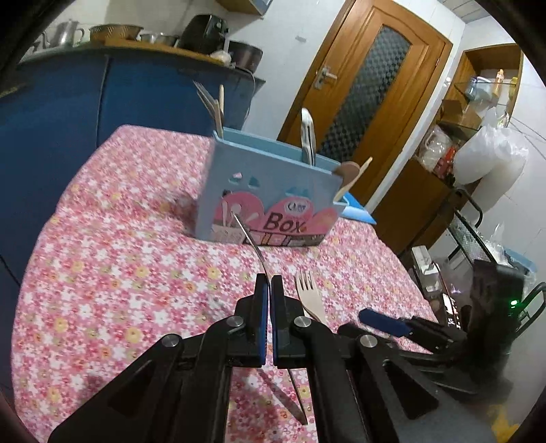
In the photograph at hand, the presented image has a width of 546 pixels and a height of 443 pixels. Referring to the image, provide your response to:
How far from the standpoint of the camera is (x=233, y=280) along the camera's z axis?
0.654ft

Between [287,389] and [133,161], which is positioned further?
[133,161]

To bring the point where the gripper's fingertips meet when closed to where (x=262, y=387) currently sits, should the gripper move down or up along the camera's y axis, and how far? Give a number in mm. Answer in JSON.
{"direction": "down", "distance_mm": 89}

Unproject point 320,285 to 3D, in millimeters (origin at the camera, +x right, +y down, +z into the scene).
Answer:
(58, 70, 243)

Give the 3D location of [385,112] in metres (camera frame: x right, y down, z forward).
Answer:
(0.798, -0.812, 1.165)

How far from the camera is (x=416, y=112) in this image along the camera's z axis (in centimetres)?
109.7

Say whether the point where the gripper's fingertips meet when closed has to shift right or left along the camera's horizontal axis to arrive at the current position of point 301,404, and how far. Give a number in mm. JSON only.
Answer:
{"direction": "right", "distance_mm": 24}

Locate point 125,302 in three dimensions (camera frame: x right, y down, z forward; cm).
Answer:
(-12.1, 6.1, 13.3)

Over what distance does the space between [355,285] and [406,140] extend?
1.51 meters

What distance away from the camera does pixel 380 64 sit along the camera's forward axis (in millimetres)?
963

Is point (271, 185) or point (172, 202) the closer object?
point (271, 185)

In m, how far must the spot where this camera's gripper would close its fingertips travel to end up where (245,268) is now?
0.09

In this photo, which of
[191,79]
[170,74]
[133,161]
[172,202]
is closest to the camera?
[172,202]

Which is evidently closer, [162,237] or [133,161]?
[162,237]

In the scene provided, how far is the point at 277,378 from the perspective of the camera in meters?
0.14

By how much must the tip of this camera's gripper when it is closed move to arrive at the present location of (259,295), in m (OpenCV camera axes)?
(-0.006, -0.001, -0.030)

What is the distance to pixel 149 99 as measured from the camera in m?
0.48

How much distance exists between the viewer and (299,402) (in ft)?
0.41

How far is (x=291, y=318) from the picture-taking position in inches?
3.34

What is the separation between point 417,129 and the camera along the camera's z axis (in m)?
1.16

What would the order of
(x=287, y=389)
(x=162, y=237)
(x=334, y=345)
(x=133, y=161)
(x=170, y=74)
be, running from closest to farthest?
1. (x=334, y=345)
2. (x=287, y=389)
3. (x=162, y=237)
4. (x=133, y=161)
5. (x=170, y=74)

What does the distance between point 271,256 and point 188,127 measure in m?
0.83

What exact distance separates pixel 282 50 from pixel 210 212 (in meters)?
1.55

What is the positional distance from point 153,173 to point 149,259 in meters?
0.16

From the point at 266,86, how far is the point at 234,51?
38.9cm

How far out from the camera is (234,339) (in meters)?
0.07

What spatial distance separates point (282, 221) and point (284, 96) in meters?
1.43
